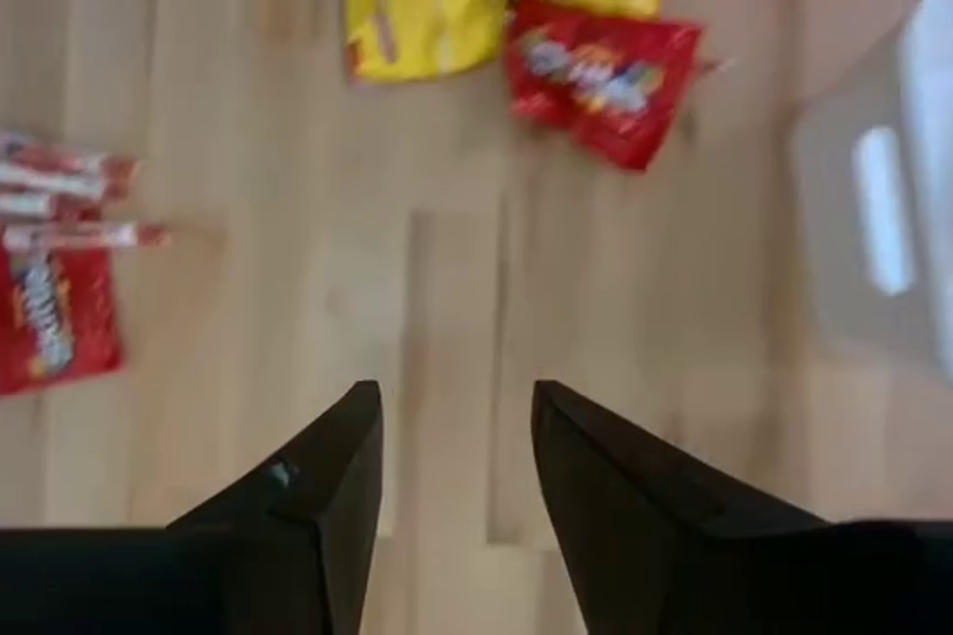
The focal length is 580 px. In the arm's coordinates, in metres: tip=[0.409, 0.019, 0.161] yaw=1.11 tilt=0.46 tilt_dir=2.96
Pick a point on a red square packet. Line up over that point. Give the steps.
Red square packet: pixel (45, 290)
Where the gripper would land: (487, 381)
Error right in the image ≈ -0.215 m
Error up in the image ≈ 0.044 m
Image right, in the arm's axes = (cos(yaw), sin(yaw)) = (cos(1.11), sin(1.11)) = (0.445, 0.896)
Image up, in the arm's axes = (-sin(yaw), cos(yaw)) = (-0.896, 0.445)
Move = error right * image right + error up * image up = -0.215 * (0.445, 0.896) + 0.044 * (-0.896, 0.445) = (-0.135, -0.173) m
New position = tip + move = (0.409, 0.019) + (-0.135, -0.173) = (0.274, -0.154) m
Length of the move = sqrt((-0.135)^2 + (-0.173)^2) = 0.219 m
Already lined up (within 0.02 m)? 0.219 >= 0.02, so no
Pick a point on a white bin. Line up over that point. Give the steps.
White bin: pixel (888, 143)
Where the gripper would land: (487, 381)
Error right in the image ≈ 0.137 m
Error up in the image ≈ 0.084 m
Image right, in the arm's axes = (cos(yaw), sin(yaw)) = (cos(1.11), sin(1.11)) = (0.445, 0.896)
Image up, in the arm's axes = (-sin(yaw), cos(yaw)) = (-0.896, 0.445)
Move = error right * image right + error up * image up = 0.137 * (0.445, 0.896) + 0.084 * (-0.896, 0.445) = (-0.014, 0.160) m
New position = tip + move = (0.409, 0.019) + (-0.014, 0.160) = (0.395, 0.179) m
Length of the move = sqrt((-0.014)^2 + 0.160^2) = 0.161 m
Already lined up (within 0.02 m)? 0.161 >= 0.02, so no
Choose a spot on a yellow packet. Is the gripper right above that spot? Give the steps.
Yellow packet: pixel (413, 37)
Where the gripper would land: (487, 381)
Error right in the image ≈ -0.032 m
Error up in the image ≈ 0.158 m
Image right, in the arm's axes = (cos(yaw), sin(yaw)) = (cos(1.11), sin(1.11)) = (0.445, 0.896)
Image up, in the arm's axes = (-sin(yaw), cos(yaw)) = (-0.896, 0.445)
Move = error right * image right + error up * image up = -0.032 * (0.445, 0.896) + 0.158 * (-0.896, 0.445) = (-0.156, 0.042) m
New position = tip + move = (0.409, 0.019) + (-0.156, 0.042) = (0.253, 0.061) m
Length of the move = sqrt((-0.156)^2 + 0.042^2) = 0.162 m
Lined up (within 0.02 m)? 0.162 >= 0.02, so no
